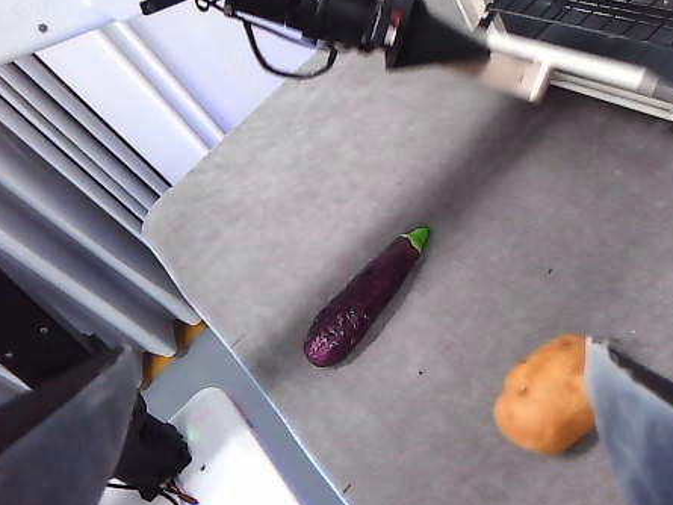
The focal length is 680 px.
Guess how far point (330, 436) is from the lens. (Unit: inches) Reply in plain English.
The distance between the camera and point (330, 436) comes out to 23.4 inches.
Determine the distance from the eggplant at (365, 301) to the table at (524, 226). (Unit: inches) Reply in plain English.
The eggplant at (365, 301) and the table at (524, 226) are 6.4 inches apart.
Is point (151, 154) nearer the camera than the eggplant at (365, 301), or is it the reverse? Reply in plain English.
Between point (151, 154) and the eggplant at (365, 301), the one closer to the camera is the eggplant at (365, 301).
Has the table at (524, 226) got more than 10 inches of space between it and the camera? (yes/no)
Yes
